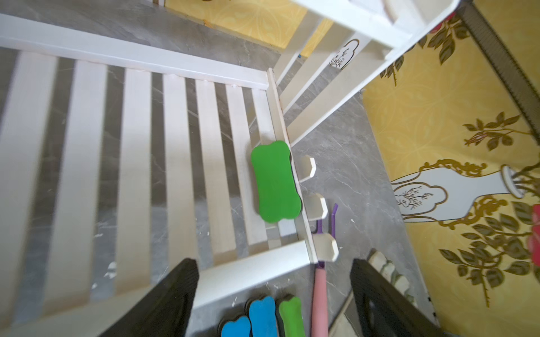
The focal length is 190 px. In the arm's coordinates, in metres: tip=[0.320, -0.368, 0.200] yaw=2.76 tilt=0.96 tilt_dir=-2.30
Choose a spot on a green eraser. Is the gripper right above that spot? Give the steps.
Green eraser: at (280, 202)
Where the gripper would land: (235, 262)
Gap right in the image: about 0.036 m
Gap up in the image: about 0.046 m
Image right, in the arm's axes = (cos(yaw), sin(yaw)) = (cos(2.76), sin(2.76)) = (-0.928, 0.372)
Image up, in the arm's axes = (-sin(yaw), cos(yaw)) = (-0.372, -0.928)
Move = gap right * image right + gap up * image up = 0.036 * (-0.928, 0.372) + 0.046 * (-0.372, -0.928) = (-0.051, -0.029) m
New position = tip + move = (0.320, -0.368) + (-0.051, -0.029) = (0.269, -0.397) m
Distance to move = sqrt((-0.051)^2 + (-0.029)^2) = 0.059 m
Lined up (within 0.02 m)? 0.059 >= 0.02, so no
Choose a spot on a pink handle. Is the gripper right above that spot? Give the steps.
Pink handle: at (319, 309)
Where the gripper would land: (235, 262)
Gap right in the image: about 0.178 m
Gap up in the image: about -0.072 m
Image right, in the arm's axes = (cos(yaw), sin(yaw)) = (cos(2.76), sin(2.76)) = (-0.928, 0.372)
Image up, in the arm's axes = (-sin(yaw), cos(yaw)) = (-0.372, -0.928)
Move = gap right * image right + gap up * image up = 0.178 * (-0.928, 0.372) + (-0.072) * (-0.372, -0.928) = (-0.138, 0.133) m
New position = tip + move = (0.320, -0.368) + (-0.138, 0.133) = (0.182, -0.235) m
Distance to move = sqrt((-0.138)^2 + 0.133^2) = 0.192 m
Lined up (within 0.02 m)? 0.192 >= 0.02, so no
